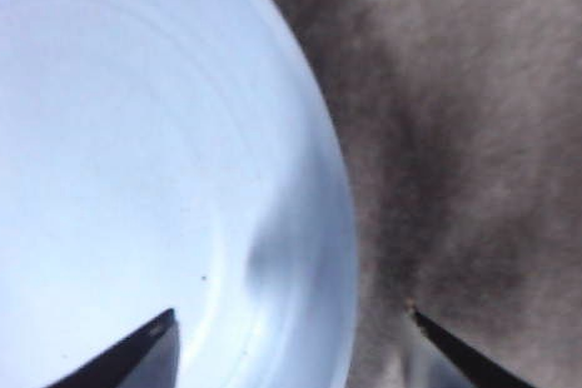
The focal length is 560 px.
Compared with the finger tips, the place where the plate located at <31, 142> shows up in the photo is higher.
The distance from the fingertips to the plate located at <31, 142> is 0.108 m.
